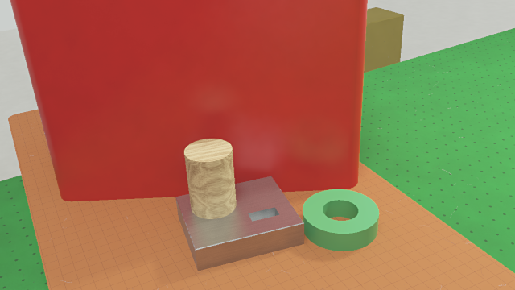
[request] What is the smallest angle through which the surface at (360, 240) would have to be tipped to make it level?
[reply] About 90 deg
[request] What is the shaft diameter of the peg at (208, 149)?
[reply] About 0.04 metres
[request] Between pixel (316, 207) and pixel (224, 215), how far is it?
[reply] About 0.08 metres
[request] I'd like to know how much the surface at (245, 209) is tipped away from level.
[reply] About 0 deg
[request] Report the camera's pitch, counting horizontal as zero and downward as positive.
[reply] About 29 deg
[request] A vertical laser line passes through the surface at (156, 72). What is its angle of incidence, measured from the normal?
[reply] About 90 deg
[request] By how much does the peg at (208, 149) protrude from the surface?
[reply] About 0.06 metres
